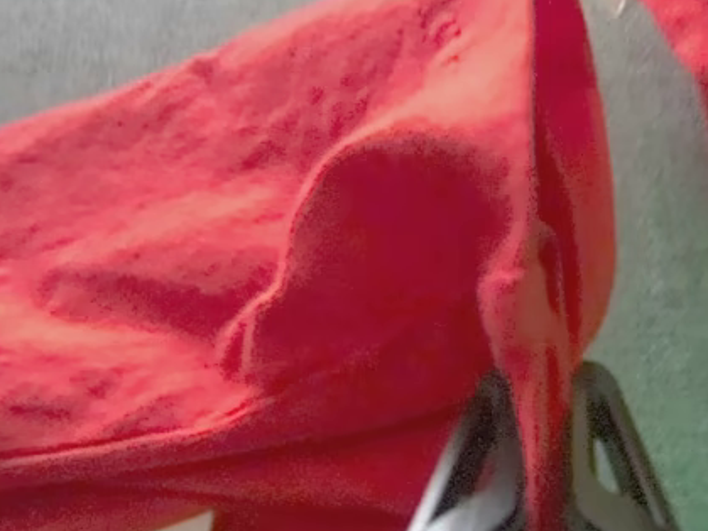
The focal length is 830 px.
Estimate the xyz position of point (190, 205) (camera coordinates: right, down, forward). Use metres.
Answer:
(-0.025, -0.009, 0.143)

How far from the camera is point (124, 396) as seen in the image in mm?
127

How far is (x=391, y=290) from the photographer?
10.7 cm

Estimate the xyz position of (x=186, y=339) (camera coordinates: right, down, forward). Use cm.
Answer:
(-2.4, 1.1, 13.3)

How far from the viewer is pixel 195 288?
0.134 m

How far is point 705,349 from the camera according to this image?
0.143 metres

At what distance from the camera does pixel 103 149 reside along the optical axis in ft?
0.518

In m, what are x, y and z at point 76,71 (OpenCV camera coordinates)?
(-0.062, -0.044, 0.210)

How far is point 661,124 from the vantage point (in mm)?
166

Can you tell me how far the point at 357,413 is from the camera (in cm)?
11.7

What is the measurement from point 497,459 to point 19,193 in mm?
110

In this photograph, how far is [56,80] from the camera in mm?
211

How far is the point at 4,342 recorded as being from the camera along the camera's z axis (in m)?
0.138

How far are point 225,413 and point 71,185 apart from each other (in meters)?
0.059
